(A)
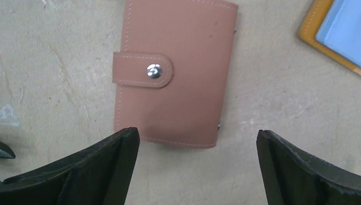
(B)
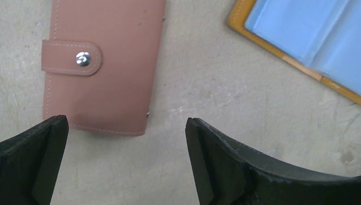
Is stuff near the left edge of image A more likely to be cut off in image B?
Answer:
yes
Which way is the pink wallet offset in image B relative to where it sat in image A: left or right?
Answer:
left
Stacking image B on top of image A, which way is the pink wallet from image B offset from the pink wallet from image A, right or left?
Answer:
left
